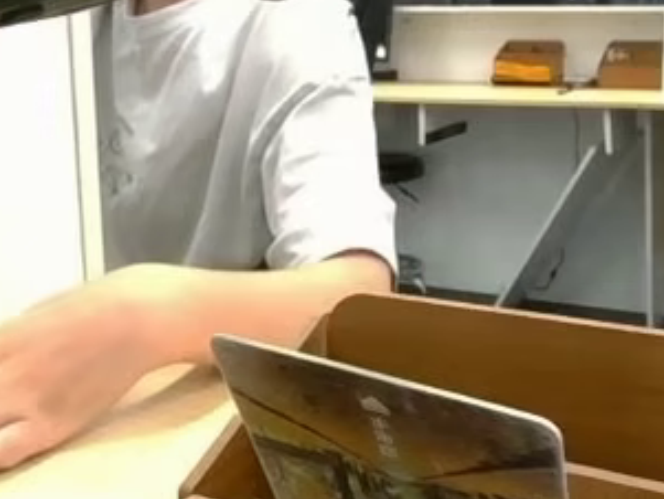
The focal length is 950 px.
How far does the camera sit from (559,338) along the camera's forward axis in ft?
0.645

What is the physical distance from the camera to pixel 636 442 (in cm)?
19.3

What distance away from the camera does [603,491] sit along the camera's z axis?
16.4 centimetres

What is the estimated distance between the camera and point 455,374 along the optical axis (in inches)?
8.30
